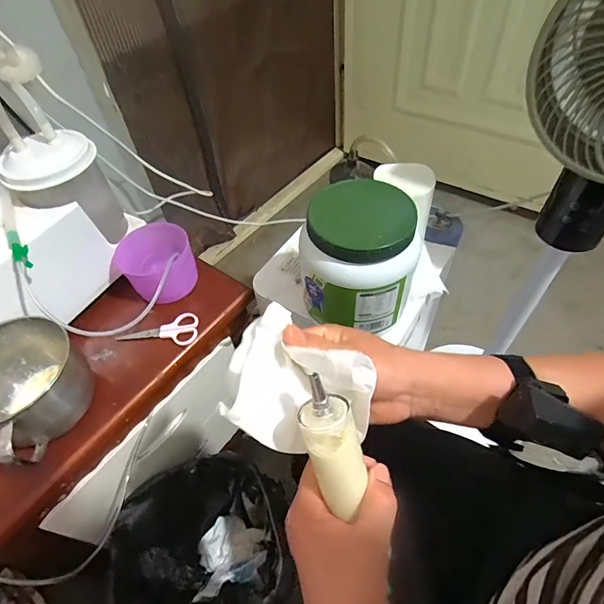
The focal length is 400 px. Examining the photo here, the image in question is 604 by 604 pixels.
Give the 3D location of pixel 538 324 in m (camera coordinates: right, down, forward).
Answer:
(0.684, 0.064, 1.155)

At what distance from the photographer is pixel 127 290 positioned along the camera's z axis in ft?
2.035

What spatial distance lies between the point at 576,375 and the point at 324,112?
1200mm

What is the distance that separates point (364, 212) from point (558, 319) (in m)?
0.976

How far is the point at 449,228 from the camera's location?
2.055ft

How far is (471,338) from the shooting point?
3.699ft

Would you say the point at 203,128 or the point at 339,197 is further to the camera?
the point at 203,128

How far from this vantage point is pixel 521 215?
1.082m

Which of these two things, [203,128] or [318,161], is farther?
[318,161]

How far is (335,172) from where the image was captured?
67.0 centimetres

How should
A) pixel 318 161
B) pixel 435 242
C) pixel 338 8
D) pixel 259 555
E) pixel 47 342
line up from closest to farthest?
pixel 47 342, pixel 435 242, pixel 259 555, pixel 338 8, pixel 318 161

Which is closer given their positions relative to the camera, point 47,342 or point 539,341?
point 47,342

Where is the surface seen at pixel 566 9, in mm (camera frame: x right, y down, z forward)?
(219, -242, 330)

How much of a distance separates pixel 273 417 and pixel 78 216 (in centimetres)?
41.1

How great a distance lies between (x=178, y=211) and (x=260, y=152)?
318 mm

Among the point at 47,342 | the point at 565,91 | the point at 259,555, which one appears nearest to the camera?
the point at 565,91

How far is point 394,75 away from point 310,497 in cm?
107.2

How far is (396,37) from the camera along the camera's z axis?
95.6 centimetres

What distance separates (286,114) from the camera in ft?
4.074

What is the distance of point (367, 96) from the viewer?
1.150m

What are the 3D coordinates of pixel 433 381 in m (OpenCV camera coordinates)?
(0.102, 0.062, 0.309)

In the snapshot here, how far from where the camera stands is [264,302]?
0.595 meters

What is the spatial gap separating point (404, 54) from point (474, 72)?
0.179 m
